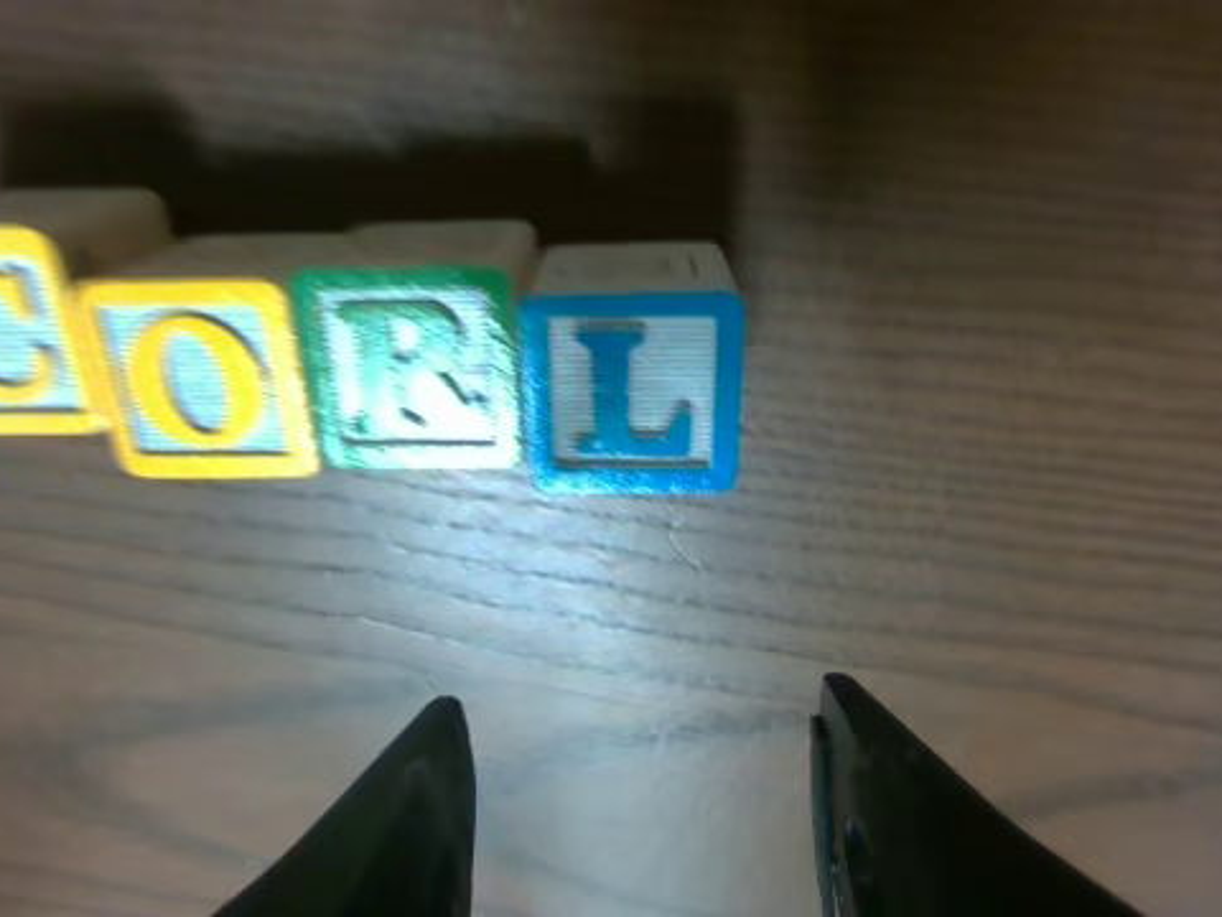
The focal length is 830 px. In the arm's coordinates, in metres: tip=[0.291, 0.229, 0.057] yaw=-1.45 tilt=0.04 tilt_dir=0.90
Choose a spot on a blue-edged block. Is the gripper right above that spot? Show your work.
Blue-edged block: at (632, 309)
Going straight down, the gripper lands at: (632, 499)
Gap right in the image ≈ 0.000 m
Gap up in the image ≈ 0.044 m
Image right, in the arm's axes = (cos(yaw), sin(yaw)) = (cos(-1.45), sin(-1.45)) = (0.121, -0.993)
Image up, in the arm's axes = (-sin(yaw), cos(yaw)) = (0.993, 0.121)
Move = gap right · image right + gap up · image up = 0.000 · (0.121, -0.993) + 0.044 · (0.993, 0.121) = (0.044, 0.005) m
New position = tip + move = (0.291, 0.229) + (0.044, 0.005) = (0.335, 0.234) m
Distance to move = √(0.044² + 0.005²) = 0.044 m
Lined up (within 0.02 m)? 0.044 ≥ 0.02, so no
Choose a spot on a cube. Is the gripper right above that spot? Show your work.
Cube: at (406, 317)
Going straight down, the gripper lands at: (632, 499)
Gap right in the image ≈ -0.030 m
Gap up in the image ≈ 0.043 m
Image right, in the arm's axes = (cos(yaw), sin(yaw)) = (cos(-1.45), sin(-1.45)) = (0.121, -0.993)
Image up, in the arm's axes = (-sin(yaw), cos(yaw)) = (0.993, 0.121)
Move = gap right · image right + gap up · image up = -0.030 · (0.121, -0.993) + 0.043 · (0.993, 0.121) = (0.039, 0.035) m
New position = tip + move = (0.291, 0.229) + (0.039, 0.035) = (0.330, 0.264) m
Distance to move = √(0.039² + 0.035²) = 0.052 m
Lined up (within 0.02 m)? 0.052 ≥ 0.02, so no
